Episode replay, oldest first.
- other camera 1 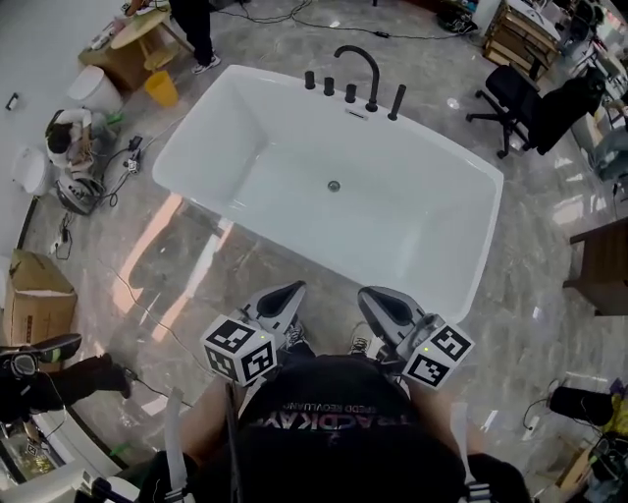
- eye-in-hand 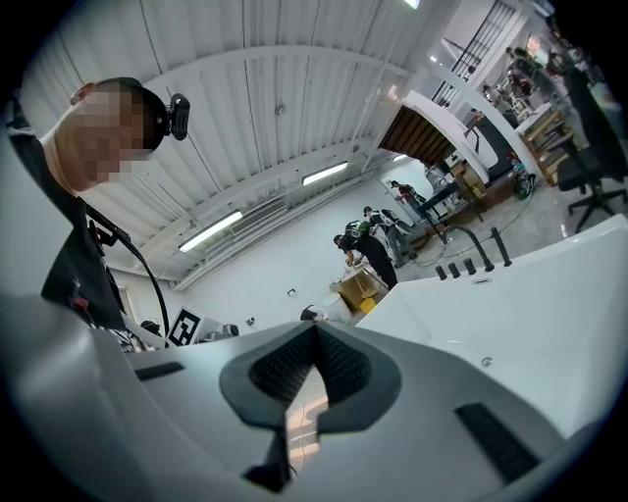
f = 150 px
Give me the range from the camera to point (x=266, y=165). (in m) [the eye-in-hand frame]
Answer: about 2.03 m
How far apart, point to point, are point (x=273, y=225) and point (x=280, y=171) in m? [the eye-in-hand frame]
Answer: about 1.21 m
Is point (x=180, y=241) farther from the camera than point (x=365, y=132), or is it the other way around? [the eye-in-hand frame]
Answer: point (x=365, y=132)
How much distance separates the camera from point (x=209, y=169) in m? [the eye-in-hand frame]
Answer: about 1.45 m
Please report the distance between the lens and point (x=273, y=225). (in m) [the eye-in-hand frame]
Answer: about 3.06 m
